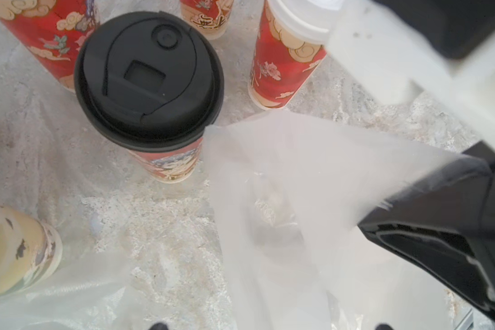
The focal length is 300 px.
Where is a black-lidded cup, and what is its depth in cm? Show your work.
Pixel: (148, 71)
Opposite edges: (111, 140), (199, 33)
Apparent size = √((199 − 111)² + (140 − 33)²) = 139 px
Actual size ≈ 8.1 cm
Depth = focal length × actual size / apparent size = 300 × 8.1 / 139 = 17.5 cm
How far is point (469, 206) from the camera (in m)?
0.108
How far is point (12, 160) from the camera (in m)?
0.305
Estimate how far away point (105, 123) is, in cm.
17.9
